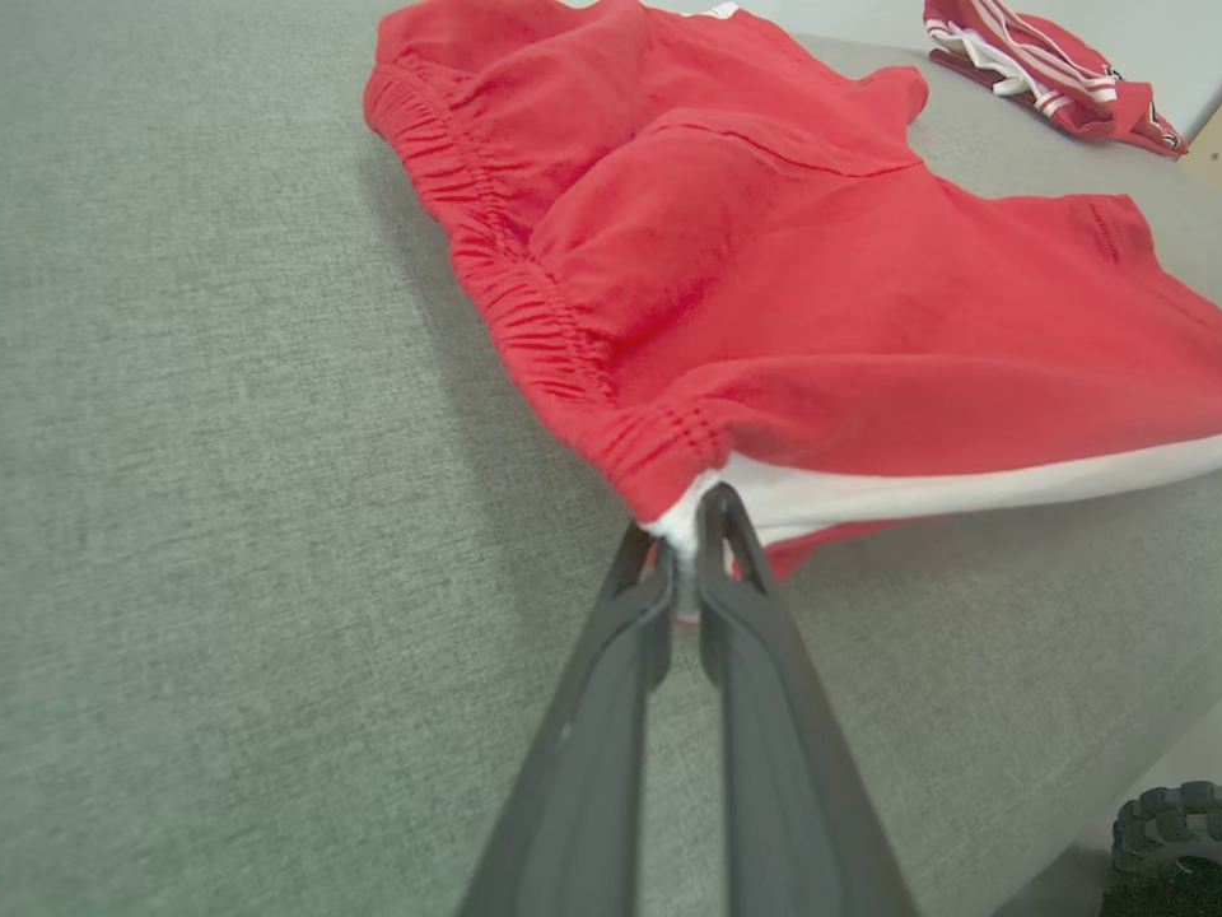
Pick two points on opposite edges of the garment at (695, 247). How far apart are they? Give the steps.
True span ≈ 26.2 cm
Edges: (377, 54), (1100, 493)
Span in pixels = sqrt((1100 - 377)^2 + (493 - 54)^2) = 846 px
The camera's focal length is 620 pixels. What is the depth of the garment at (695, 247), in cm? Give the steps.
Distance from the camera = focal length * true span / span in pixels = 620 * 26.2 / 846 = 19.2 cm
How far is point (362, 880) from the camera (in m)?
0.105
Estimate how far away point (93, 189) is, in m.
0.165
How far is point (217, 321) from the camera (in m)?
0.150
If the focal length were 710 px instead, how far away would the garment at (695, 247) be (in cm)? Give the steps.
Distance from the camera = focal length * true span / span in pixels = 710 * 26.2 / 846 = 22.0 cm
